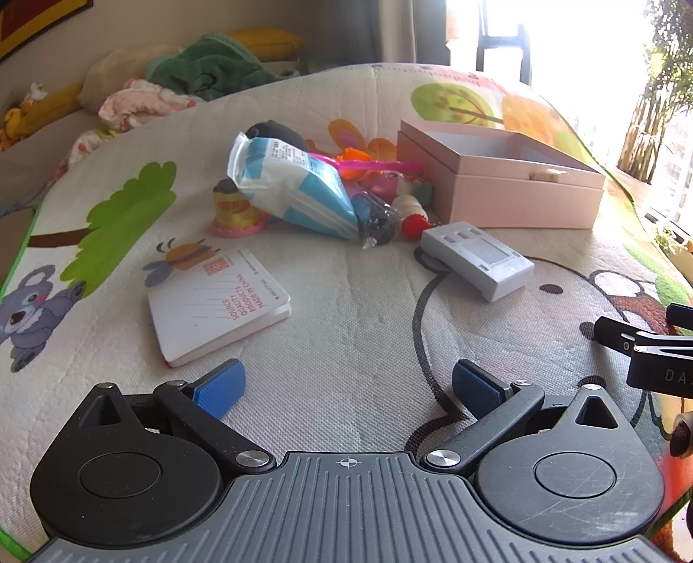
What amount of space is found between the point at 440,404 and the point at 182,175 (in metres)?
0.43

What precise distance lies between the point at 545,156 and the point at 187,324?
1.492 ft

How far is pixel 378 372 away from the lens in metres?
0.16

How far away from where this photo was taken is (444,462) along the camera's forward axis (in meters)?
0.06

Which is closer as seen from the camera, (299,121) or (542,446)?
(542,446)

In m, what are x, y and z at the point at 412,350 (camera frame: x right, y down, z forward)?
(0.035, 0.034, 0.167)

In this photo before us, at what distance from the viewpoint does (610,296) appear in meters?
0.20

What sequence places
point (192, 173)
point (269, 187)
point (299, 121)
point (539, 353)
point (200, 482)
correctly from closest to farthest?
point (200, 482), point (539, 353), point (269, 187), point (192, 173), point (299, 121)

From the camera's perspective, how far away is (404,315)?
0.19m

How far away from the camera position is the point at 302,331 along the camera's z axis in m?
0.18

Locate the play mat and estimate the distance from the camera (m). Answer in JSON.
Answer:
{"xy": [355, 312], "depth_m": 0.193}

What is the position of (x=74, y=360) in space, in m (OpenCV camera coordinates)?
(-0.176, 0.049, 0.150)

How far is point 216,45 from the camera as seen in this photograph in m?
0.76

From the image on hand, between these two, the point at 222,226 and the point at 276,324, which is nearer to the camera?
the point at 276,324

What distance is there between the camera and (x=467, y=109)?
1.608 feet

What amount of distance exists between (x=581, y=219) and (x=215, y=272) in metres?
0.36

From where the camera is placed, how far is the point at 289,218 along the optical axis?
0.846 feet

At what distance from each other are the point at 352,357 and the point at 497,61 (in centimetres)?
332.3
